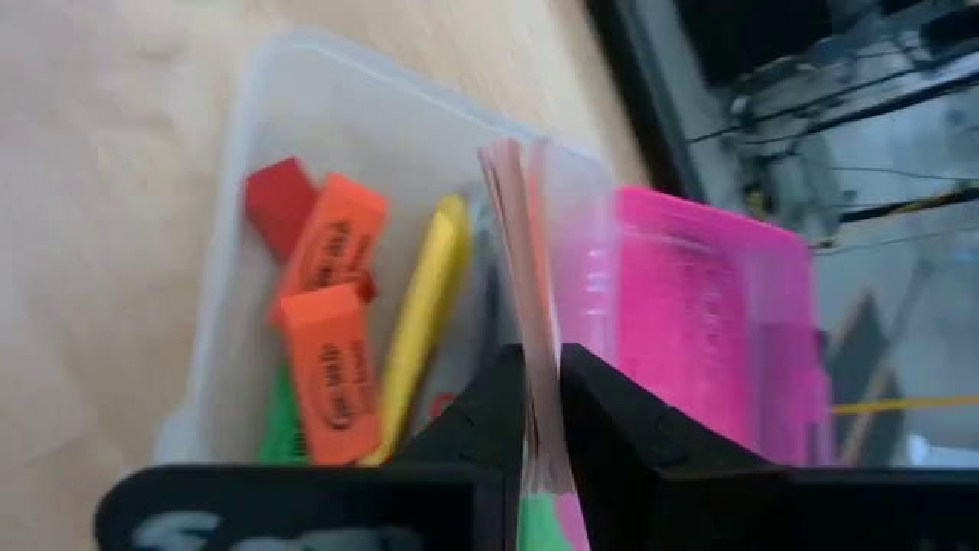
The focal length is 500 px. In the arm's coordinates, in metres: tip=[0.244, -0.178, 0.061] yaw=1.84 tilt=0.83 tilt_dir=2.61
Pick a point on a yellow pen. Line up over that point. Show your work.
Yellow pen: pixel (421, 337)
Going straight down, the gripper lands at: (409, 363)
Offset right in the image: about 0.003 m
Offset up in the image: about 0.008 m
Image right, in the arm's axes = (cos(yaw), sin(yaw)) = (cos(1.84), sin(1.84)) = (-0.266, 0.964)
Image up, in the arm's axes = (-sin(yaw), cos(yaw)) = (-0.964, -0.266)
Move = offset right * image right + offset up * image up = 0.003 * (-0.266, 0.964) + 0.008 * (-0.964, -0.266) = (-0.009, 0.001) m
Target = tip + move = (0.244, -0.178) + (-0.009, 0.001) = (0.235, -0.177) m
Distance to move = sqrt((-0.009)^2 + 0.001^2) = 0.009 m
Lined up before the move (within 0.02 m)? 0.009 < 0.02, so yes
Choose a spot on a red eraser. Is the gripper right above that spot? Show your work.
Red eraser: pixel (282, 199)
Going straight down, the gripper lands at: (409, 363)
Offset right in the image: about -0.041 m
Offset up in the image: about 0.046 m
Image right, in the arm's axes = (cos(yaw), sin(yaw)) = (cos(1.84), sin(1.84)) = (-0.266, 0.964)
Image up, in the arm's axes = (-sin(yaw), cos(yaw)) = (-0.964, -0.266)
Move = offset right * image right + offset up * image up = -0.041 * (-0.266, 0.964) + 0.046 * (-0.964, -0.266) = (-0.033, -0.052) m
Target = tip + move = (0.244, -0.178) + (-0.033, -0.052) = (0.211, -0.230) m
Distance to move = sqrt((-0.033)^2 + (-0.052)^2) = 0.062 m
Lined up (within 0.02 m)? 0.062 >= 0.02, so no
